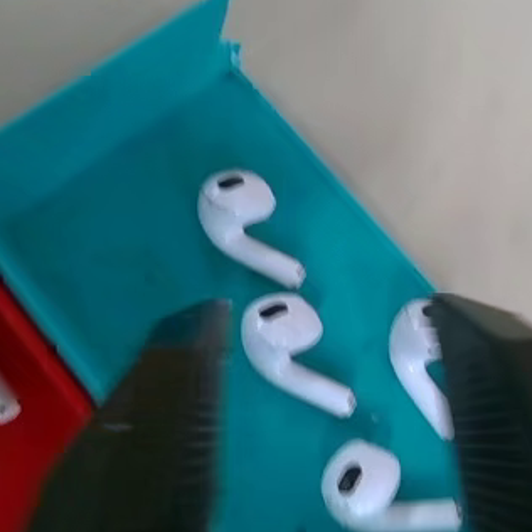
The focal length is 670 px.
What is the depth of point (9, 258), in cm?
15.1
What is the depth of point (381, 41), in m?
0.19
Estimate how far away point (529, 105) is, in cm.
19.7
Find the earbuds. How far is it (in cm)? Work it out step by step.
Pixel: (275, 344)
Edge pixels: (266, 297), (313, 405)
Apparent span = √((313 - 266)² + (405 - 297)²) = 118 px
Real span ≈ 2.8 cm
Depth = focal length × real span / apparent span = 670 × 2.8 / 118 = 15.9 cm
